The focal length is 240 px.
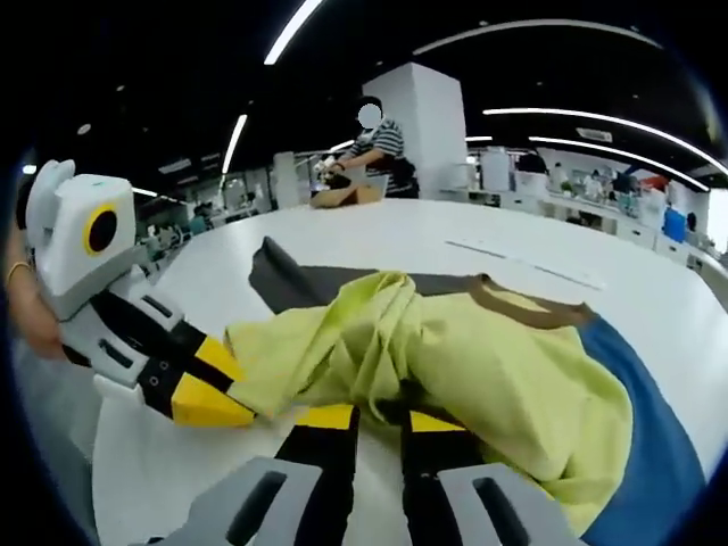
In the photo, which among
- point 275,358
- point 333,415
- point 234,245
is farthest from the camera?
point 234,245

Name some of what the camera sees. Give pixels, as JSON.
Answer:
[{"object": "blue sheet", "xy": [648, 455]}]

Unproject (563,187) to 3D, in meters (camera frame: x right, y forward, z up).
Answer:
(3.817, 3.468, 2.174)

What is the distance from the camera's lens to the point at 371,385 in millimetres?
113

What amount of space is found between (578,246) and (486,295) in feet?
1.328

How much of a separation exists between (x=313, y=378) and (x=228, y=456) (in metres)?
0.075

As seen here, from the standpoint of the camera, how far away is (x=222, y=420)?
96mm

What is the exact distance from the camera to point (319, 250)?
445 mm

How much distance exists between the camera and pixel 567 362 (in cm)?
12.1

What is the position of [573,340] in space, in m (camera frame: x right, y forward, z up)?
(0.157, 0.143, -0.038)

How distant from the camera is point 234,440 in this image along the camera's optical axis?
106 mm

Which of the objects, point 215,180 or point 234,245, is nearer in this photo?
point 234,245

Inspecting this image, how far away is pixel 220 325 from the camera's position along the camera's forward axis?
22.5 cm

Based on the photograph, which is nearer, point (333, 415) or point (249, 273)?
point (333, 415)

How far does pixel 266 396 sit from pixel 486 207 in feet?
3.313

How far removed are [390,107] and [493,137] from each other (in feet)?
13.484

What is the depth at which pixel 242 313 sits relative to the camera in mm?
248

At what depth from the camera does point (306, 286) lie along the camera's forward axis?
28.3 centimetres
